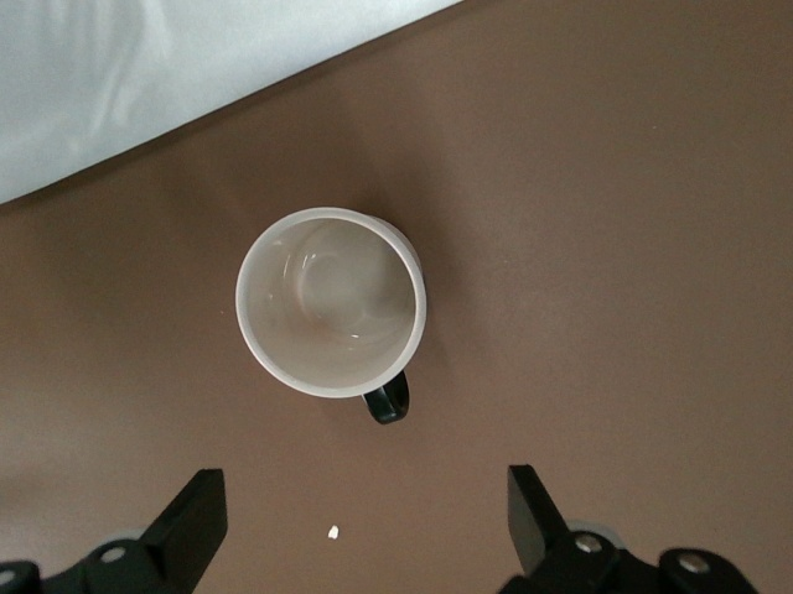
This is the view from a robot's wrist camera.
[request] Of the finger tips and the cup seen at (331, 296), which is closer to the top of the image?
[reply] the cup seen at (331, 296)
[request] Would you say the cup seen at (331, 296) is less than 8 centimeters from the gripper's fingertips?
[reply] no
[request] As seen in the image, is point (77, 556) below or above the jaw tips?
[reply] below
